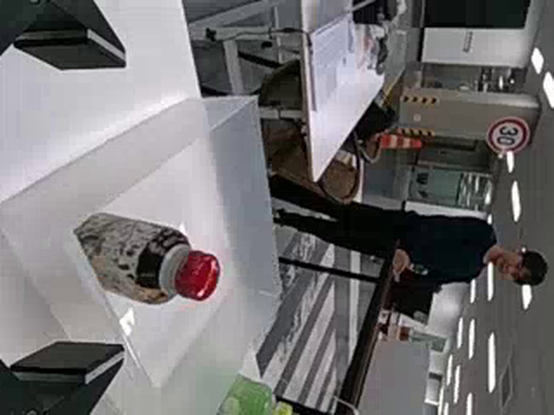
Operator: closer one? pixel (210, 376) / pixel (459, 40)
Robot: Pixel (210, 376)
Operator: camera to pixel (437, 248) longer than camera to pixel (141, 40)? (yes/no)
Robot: Yes
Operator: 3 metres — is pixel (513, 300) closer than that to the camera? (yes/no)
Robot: No
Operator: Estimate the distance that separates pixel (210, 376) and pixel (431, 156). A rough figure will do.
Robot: About 9.9 metres
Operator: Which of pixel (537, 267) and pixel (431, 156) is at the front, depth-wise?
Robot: Pixel (537, 267)
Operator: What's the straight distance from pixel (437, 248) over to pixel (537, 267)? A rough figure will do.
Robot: About 0.6 metres
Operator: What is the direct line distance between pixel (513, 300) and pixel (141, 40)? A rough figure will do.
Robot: About 7.6 metres
